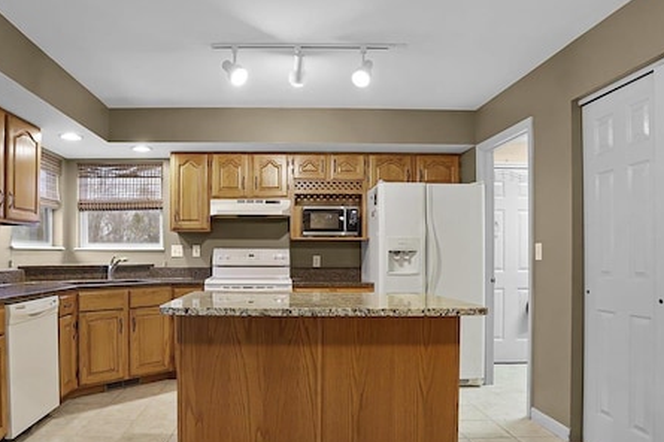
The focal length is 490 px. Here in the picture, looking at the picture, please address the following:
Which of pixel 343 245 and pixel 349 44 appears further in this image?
pixel 343 245

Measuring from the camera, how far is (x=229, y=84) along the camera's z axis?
3788 millimetres

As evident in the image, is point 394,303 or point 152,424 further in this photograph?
point 152,424

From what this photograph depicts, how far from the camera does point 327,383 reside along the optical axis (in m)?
2.35

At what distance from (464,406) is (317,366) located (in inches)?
73.7

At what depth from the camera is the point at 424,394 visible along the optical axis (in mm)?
2408

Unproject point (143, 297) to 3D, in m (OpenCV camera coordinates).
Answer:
(-1.63, 0.67, 4.04)

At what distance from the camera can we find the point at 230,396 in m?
2.29

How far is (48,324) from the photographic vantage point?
307cm

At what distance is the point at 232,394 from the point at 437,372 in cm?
102

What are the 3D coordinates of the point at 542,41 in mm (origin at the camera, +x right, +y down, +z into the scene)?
(1268, -1089, 3235)

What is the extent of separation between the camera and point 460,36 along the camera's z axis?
313 cm

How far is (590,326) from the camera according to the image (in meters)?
3.06

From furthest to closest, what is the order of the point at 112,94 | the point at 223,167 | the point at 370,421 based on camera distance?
the point at 223,167
the point at 112,94
the point at 370,421

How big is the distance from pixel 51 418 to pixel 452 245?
341cm

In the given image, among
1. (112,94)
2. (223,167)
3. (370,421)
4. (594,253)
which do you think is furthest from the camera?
(223,167)

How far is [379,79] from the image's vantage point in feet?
12.5

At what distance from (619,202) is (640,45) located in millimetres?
793

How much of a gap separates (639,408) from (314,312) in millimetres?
1848

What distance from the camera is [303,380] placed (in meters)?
2.34

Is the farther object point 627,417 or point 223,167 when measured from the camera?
point 223,167

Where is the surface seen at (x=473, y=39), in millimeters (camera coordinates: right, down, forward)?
(847, -1096, 3179)

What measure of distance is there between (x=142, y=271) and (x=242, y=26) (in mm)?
2904
